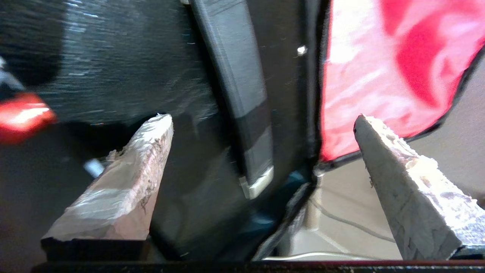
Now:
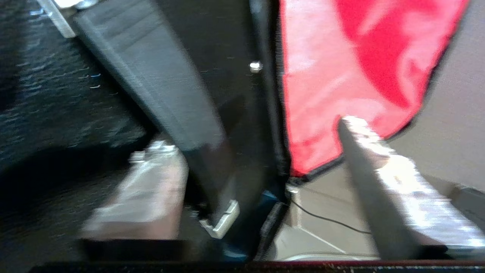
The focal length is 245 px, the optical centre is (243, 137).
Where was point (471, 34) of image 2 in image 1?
out of view
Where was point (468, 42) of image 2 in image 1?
out of view
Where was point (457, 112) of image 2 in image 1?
out of view
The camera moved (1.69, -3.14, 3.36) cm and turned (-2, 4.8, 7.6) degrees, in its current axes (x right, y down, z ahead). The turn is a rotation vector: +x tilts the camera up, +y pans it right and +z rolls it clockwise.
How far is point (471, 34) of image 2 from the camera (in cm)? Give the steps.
In image 1: out of view, so can't triangulate
Depth by eye ≈ 22.6 cm
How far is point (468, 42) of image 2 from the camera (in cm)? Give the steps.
In image 1: out of view, so can't triangulate
Depth by eye ≈ 23.2 cm
